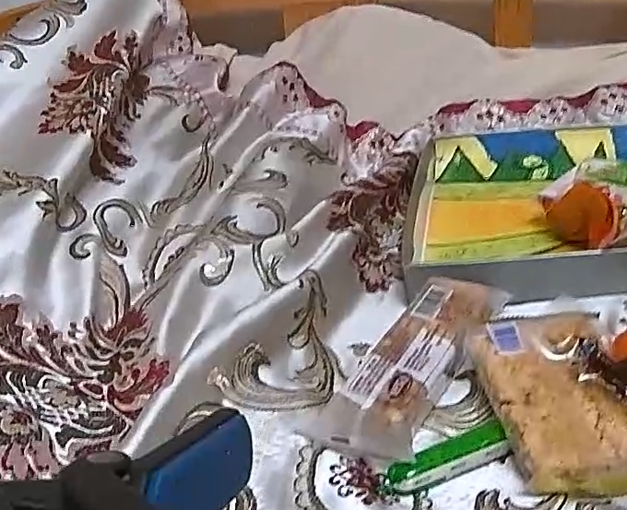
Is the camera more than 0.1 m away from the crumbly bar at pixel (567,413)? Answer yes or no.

Yes.

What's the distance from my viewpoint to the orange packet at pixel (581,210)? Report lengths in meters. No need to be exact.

0.45 m.

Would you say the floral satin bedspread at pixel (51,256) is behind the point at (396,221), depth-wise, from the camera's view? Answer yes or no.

No.

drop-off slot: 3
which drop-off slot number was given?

The drop-off slot is 3.

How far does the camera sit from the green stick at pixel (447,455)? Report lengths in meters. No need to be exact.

0.30 m.

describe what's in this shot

A patterned satin cover with wrapped snack-like packets, a green stick-like item and a grey-sided box with a colorful picture inside, plus a blue-tipped gripper at the lower left.

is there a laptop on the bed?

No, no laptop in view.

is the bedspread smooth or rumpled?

It's rumpled, with folds running across it.

